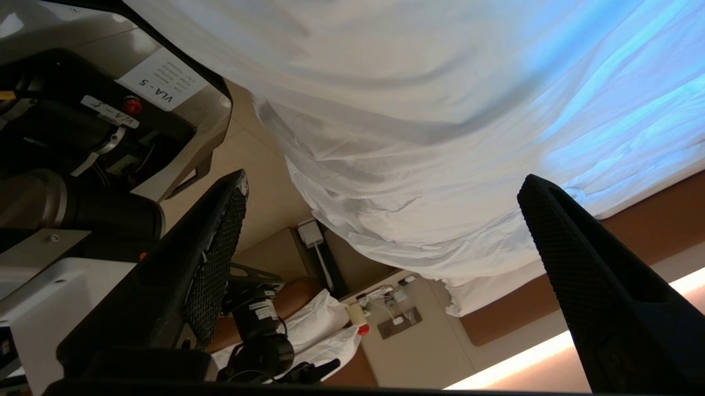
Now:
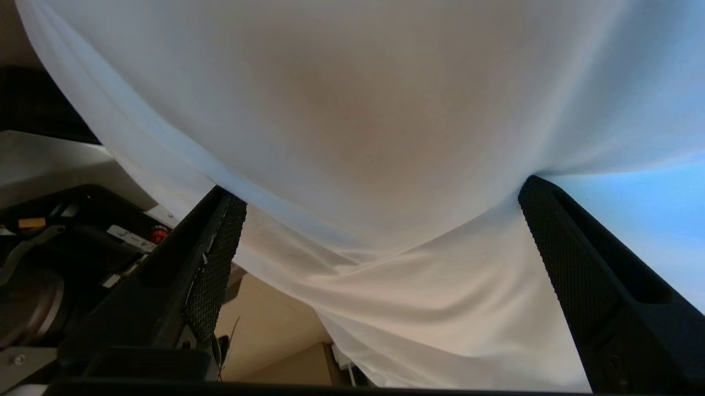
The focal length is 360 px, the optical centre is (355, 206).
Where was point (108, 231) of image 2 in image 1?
[81, 102]
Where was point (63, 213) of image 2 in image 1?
[28, 87]
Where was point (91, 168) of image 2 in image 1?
[58, 28]
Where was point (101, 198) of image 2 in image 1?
[70, 65]
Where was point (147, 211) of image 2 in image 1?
[119, 79]
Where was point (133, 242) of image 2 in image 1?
[107, 113]
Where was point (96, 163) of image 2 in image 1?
[63, 24]
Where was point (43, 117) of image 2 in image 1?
out of view
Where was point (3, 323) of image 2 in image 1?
[16, 180]
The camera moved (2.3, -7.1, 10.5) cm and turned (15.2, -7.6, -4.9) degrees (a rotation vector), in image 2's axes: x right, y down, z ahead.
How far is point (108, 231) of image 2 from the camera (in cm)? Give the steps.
Same point in image 1: (81, 102)
Lens distortion: small
Corrected for the turn = (81, 102) rotated by (-15.2, 7.6, 4.9) degrees = (164, 186)
Shift in x = 164 − 108 = 56 px
Pixels from centre = 164 − 355 = -191 px
Depth = (focal length × move right − pixels from centre × move ahead) ÷ shift = (360 × 2.3 − (-191) × 10.5) ÷ 56 = (828 − (-2005.5)) ÷ 56 = 2833.5 ÷ 56 = 50.6 cm
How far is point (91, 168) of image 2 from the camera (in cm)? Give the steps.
Same point in image 1: (58, 28)
Lens distortion: small
Corrected for the turn = (58, 28) rotated by (-15.2, 7.6, 4.9) degrees = (161, 127)
Shift in x = 161 − 91 = 70 px
Pixels from centre = 161 − 355 = -194 px
Depth = (focal length × move right − pixels from centre × move ahead) ÷ shift = (360 × 2.3 − (-194) × 10.5) ÷ 70 = (828 − (-2037)) ÷ 70 = 2865 ÷ 70 = 40.9 cm
